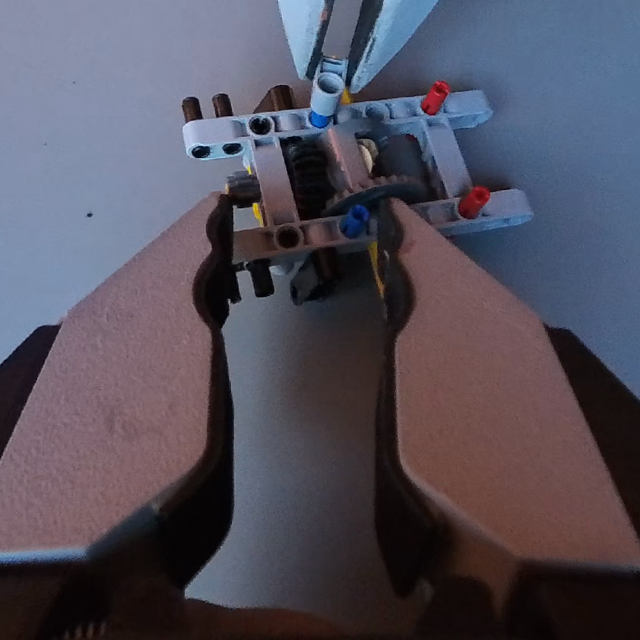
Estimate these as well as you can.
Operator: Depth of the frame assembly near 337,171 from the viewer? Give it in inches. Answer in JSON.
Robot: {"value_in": 6.0}
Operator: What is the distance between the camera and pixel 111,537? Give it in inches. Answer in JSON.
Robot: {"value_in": 2.6}
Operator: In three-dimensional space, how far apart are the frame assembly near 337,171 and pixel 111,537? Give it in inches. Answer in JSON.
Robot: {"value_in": 4.2}
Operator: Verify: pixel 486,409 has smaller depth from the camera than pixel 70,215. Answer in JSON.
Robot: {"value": true}
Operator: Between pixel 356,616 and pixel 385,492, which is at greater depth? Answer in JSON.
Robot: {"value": "pixel 356,616"}
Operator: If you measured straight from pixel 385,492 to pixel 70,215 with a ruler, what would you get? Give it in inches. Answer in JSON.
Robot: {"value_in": 5.3}
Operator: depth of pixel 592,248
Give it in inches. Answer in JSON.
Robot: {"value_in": 6.8}
